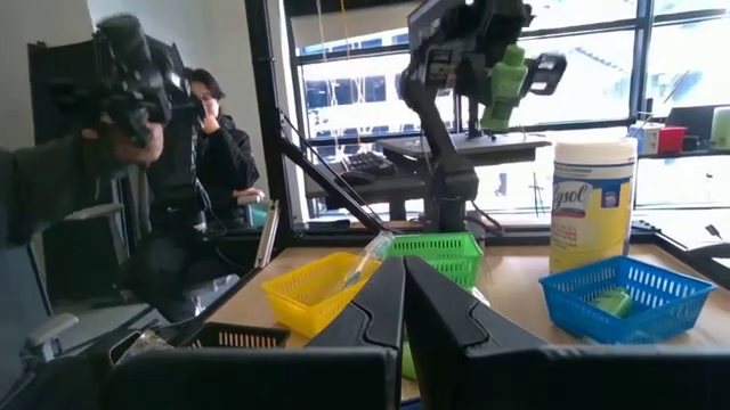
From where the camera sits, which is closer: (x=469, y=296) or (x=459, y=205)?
(x=469, y=296)

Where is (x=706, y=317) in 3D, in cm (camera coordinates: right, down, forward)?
(40.6, 13.7, 44.3)

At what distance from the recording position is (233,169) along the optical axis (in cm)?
169.3

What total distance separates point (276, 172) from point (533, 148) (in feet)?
2.619

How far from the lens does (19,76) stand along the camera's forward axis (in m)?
2.487

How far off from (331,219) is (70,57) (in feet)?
8.406

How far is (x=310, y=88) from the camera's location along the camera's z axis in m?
3.589

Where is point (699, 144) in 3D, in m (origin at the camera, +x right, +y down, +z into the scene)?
(1.798, -0.332, 2.004)

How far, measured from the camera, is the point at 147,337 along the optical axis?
0.367 m

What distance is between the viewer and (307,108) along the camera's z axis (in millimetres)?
3634

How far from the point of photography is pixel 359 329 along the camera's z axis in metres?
0.063

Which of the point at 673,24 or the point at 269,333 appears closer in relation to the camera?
the point at 269,333

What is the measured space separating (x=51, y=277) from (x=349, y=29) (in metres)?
2.982

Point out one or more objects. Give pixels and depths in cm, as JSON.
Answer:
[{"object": "person", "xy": [211, 160], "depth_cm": 169.0}, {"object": "big white Lysol jar", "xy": [592, 199], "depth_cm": 50.8}]

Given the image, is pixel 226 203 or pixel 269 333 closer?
pixel 269 333

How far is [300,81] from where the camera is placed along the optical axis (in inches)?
141.22

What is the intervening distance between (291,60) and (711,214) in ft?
12.642

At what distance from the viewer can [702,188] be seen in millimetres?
2989
